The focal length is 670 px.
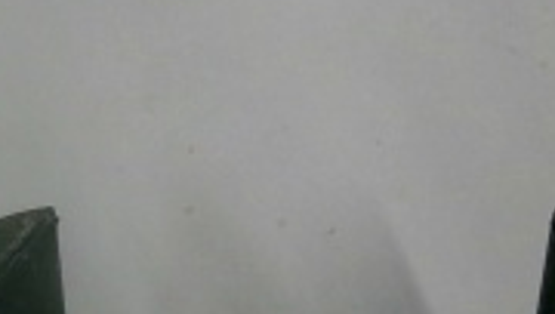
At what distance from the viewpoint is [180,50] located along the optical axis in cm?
15.2

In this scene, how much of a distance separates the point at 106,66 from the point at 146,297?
53mm

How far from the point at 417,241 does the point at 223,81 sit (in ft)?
0.18

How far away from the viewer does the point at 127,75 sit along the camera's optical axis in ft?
0.49

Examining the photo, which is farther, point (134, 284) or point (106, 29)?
point (106, 29)

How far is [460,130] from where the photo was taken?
0.15 m

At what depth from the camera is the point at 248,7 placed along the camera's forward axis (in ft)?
0.52

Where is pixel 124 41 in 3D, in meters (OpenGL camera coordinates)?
(-0.034, 0.025, -0.152)

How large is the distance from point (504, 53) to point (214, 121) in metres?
0.07

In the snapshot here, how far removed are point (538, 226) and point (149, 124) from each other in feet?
0.28

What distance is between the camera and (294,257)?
135 millimetres

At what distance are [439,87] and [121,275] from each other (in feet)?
0.26

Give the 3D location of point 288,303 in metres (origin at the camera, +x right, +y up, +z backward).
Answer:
(0.002, -0.029, -0.131)

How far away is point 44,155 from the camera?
5.51 inches

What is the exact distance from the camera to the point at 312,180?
142 mm

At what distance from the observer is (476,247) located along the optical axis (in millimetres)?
138

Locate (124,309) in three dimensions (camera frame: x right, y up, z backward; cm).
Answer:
(-3.0, -3.0, -12.8)

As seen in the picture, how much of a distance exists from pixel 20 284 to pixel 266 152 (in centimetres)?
7.2

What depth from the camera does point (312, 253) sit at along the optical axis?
0.444 feet

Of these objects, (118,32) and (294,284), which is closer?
(294,284)
